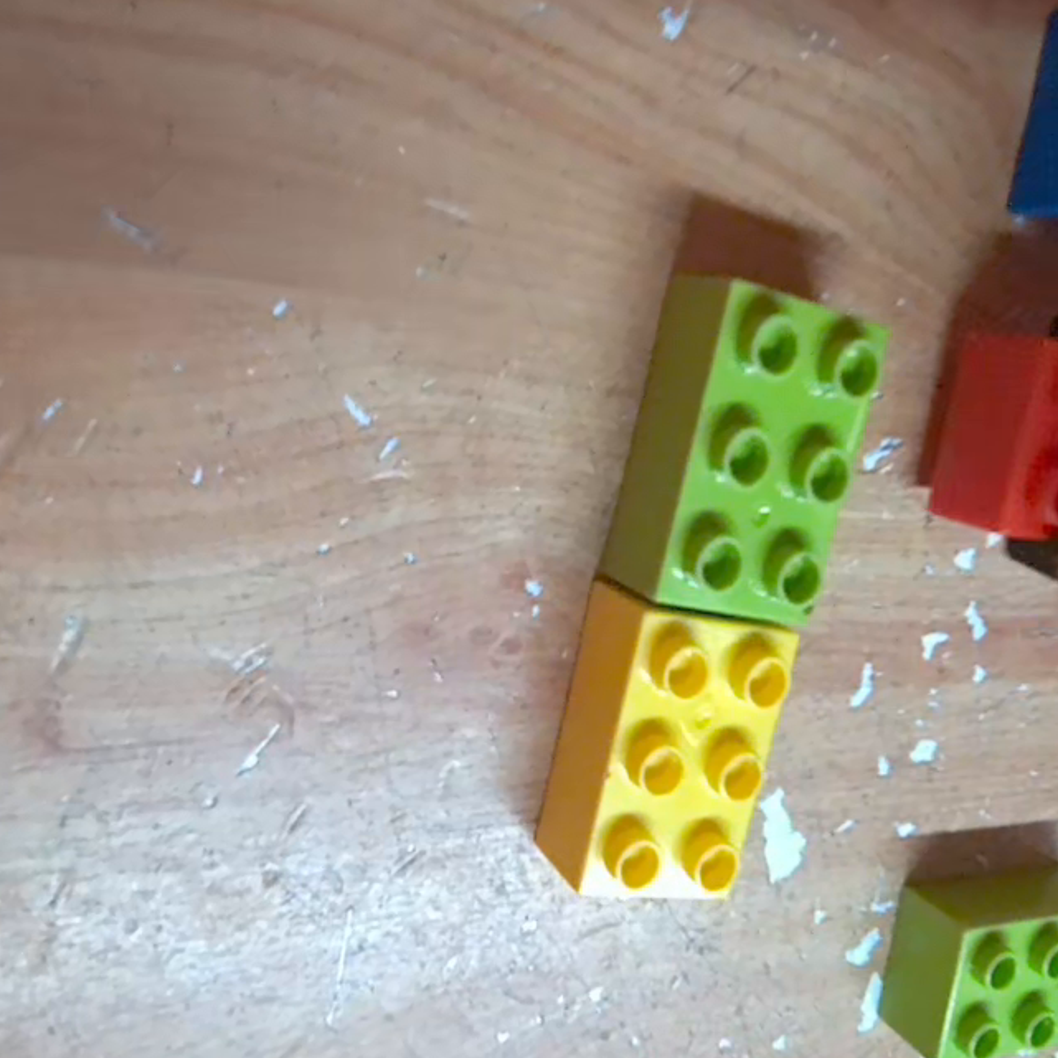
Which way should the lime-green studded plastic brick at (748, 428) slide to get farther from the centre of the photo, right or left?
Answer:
Right
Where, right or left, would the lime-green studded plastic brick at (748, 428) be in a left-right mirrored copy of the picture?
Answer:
Left
